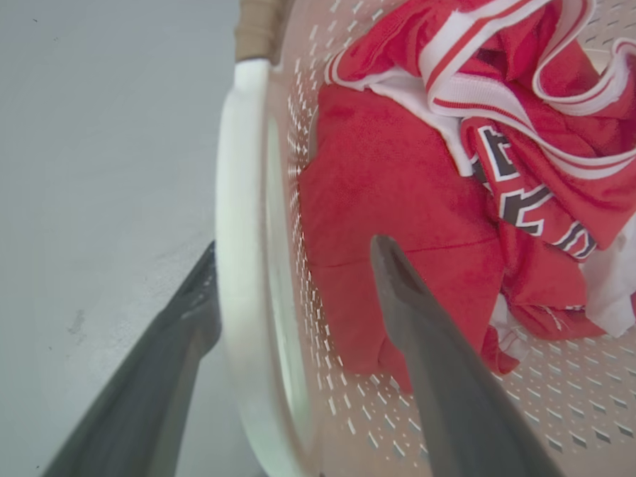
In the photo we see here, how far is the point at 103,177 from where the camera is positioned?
9.70 inches

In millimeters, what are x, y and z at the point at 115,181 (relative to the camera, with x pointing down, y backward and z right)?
(-41, -247, -147)

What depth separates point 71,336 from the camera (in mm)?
262

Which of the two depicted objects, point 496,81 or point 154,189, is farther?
point 154,189

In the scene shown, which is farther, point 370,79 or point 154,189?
point 154,189

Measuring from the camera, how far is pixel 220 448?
0.258 metres

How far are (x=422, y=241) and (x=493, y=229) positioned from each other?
0.137 ft

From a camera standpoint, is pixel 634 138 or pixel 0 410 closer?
pixel 634 138

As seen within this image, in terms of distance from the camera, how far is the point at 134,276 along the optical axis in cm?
25.5

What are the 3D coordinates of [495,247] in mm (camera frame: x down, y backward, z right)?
(4, -195, 100)

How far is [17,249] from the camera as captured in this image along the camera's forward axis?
25.3 centimetres

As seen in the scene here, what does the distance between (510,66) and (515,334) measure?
0.172 meters

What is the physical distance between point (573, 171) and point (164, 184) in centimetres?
25.0

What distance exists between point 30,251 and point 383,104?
274 mm

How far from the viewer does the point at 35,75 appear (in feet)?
0.770

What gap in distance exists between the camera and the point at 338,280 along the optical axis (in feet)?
0.667

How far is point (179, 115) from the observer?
0.240 meters

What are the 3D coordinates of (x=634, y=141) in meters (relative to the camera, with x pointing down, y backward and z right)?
(-0.049, -0.170, 0.161)

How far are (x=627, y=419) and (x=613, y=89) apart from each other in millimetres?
170

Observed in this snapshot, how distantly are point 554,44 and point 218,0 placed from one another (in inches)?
8.15

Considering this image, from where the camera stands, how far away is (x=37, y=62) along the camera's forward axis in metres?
0.233
